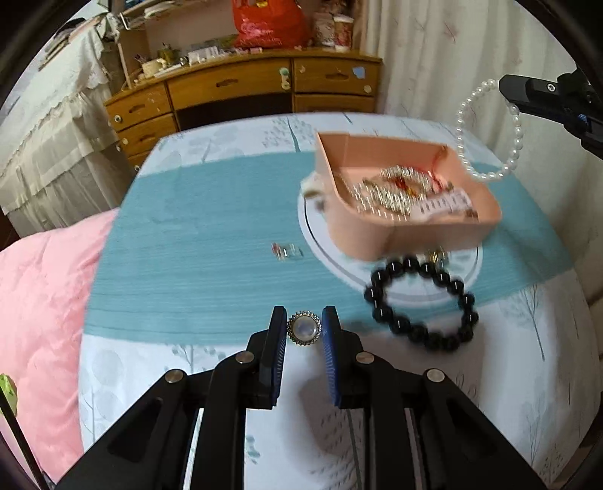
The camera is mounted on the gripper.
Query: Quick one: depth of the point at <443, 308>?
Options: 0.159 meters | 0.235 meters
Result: 0.159 meters
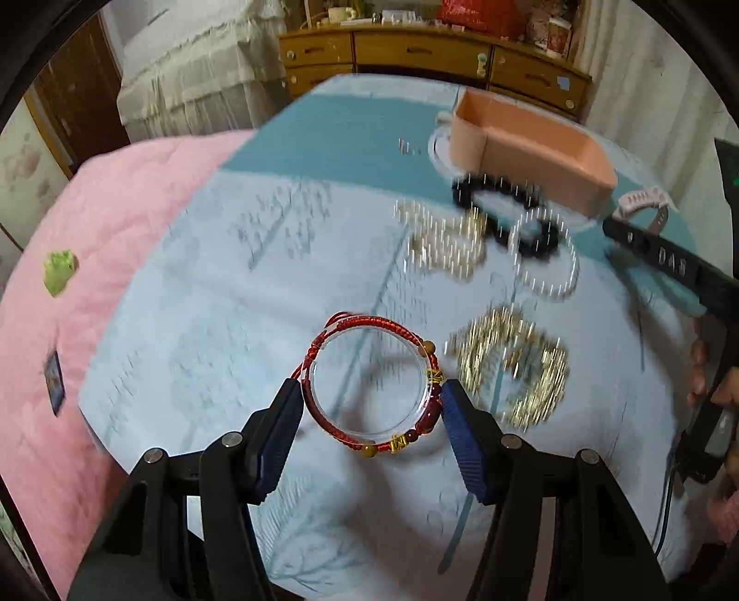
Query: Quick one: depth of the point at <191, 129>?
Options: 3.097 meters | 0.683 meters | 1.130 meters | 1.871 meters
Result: 1.130 meters
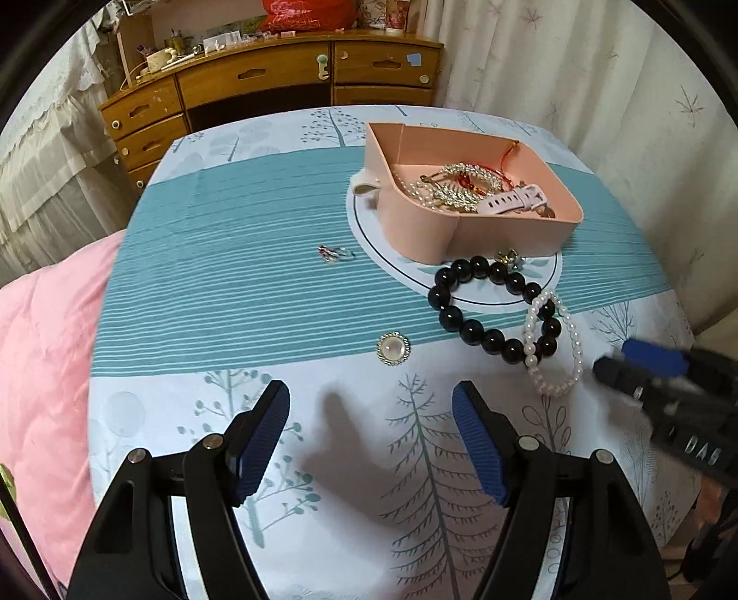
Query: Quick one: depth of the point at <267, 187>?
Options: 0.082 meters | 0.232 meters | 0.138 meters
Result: 0.232 meters
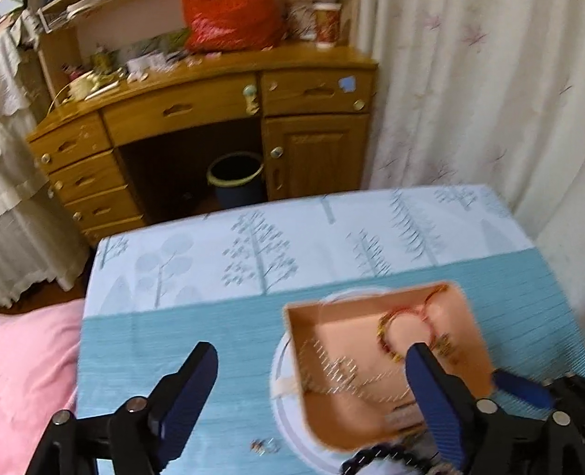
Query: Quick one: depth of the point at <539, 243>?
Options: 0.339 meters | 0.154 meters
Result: 0.339 meters
